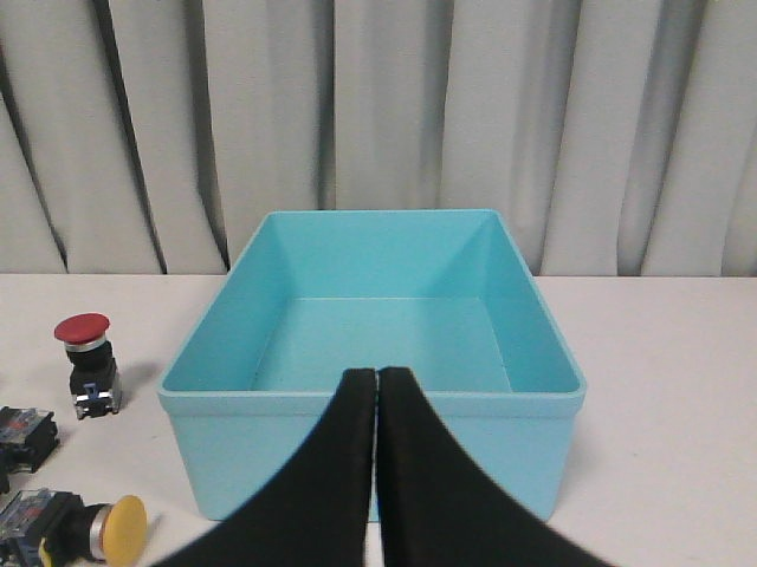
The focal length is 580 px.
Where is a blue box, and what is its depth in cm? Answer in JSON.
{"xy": [329, 292], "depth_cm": 62.0}
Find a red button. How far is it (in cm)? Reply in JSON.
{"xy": [79, 330], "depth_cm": 44.2}
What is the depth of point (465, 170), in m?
0.60
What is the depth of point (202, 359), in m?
0.39
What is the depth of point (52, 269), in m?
0.69
